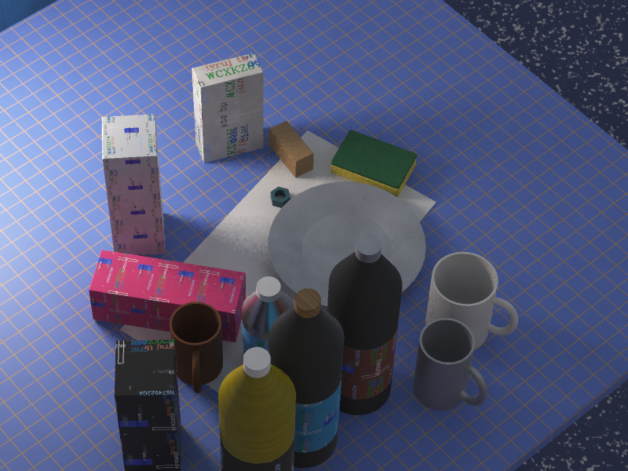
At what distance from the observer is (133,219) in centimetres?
224.1

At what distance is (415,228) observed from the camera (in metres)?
2.325

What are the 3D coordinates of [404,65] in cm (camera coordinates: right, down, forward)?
(13.6, -25.6, 252.9)

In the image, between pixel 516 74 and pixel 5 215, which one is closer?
pixel 5 215

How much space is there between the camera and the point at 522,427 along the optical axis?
2158mm

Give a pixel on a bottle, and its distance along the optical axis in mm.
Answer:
(311,373), 1937 mm

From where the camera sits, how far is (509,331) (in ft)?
7.199

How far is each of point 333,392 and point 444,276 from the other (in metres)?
0.295

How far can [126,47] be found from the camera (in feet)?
8.327

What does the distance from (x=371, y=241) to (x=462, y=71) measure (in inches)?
25.74

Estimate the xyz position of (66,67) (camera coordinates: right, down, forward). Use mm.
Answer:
(-370, -252, 2512)

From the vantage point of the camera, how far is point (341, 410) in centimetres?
216.4

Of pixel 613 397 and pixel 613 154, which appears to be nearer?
pixel 613 154

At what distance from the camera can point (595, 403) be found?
2.207 metres

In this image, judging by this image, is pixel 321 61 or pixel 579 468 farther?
pixel 579 468

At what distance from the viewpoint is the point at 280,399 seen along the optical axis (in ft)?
6.165

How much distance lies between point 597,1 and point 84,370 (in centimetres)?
208.0

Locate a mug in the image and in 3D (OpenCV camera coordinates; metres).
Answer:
(468, 287), at (0.206, 0.070, 2.243)

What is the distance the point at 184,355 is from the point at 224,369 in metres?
0.086
